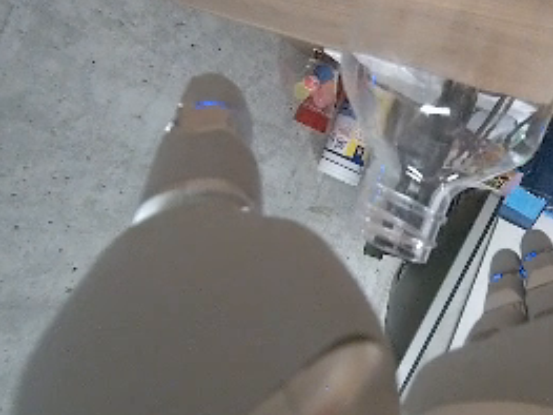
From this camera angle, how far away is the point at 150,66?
889mm

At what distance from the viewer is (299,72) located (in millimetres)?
1079

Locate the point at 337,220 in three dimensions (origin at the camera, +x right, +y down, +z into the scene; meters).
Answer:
(0.174, 0.033, 1.316)

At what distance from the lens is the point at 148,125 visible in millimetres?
924

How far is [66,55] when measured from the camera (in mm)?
814

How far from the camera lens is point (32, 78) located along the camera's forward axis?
31.52 inches

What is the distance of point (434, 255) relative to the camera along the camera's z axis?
78.3 centimetres

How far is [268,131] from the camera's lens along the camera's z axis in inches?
42.54

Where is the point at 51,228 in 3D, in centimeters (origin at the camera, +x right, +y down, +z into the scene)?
(-32.7, 2.8, 89.2)

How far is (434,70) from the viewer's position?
0.358 ft

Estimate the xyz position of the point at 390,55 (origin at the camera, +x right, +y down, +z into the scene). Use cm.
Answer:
(2.8, -3.6, 11.5)

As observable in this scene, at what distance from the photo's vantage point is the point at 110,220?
3.103ft
